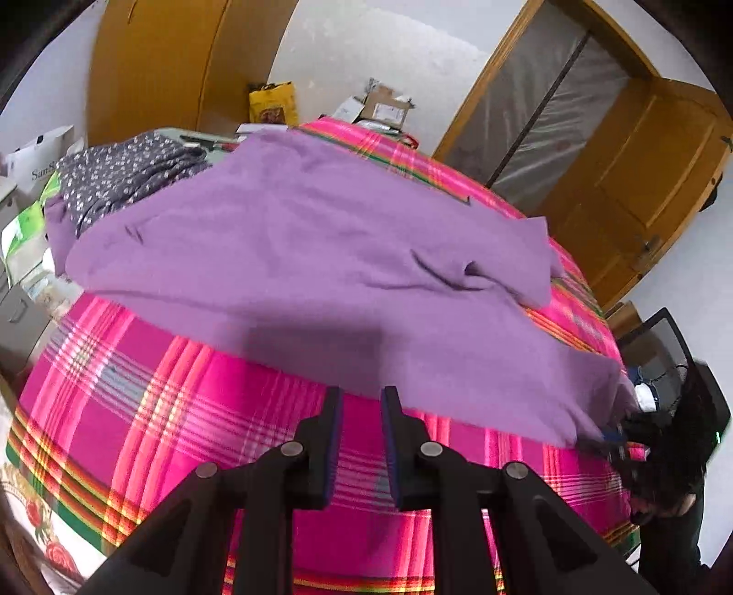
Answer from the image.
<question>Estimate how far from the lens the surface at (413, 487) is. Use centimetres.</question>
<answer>6.9cm.</answer>
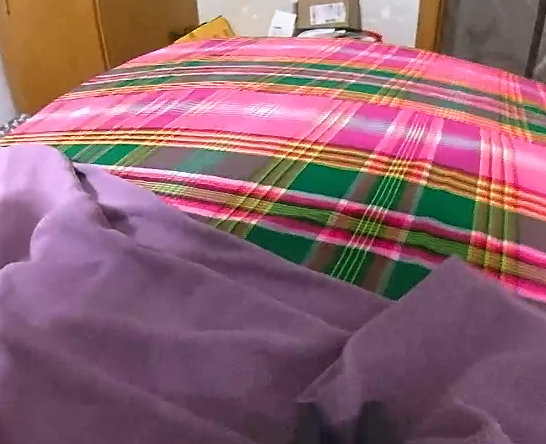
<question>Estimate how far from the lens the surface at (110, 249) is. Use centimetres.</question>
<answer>18.5cm.</answer>
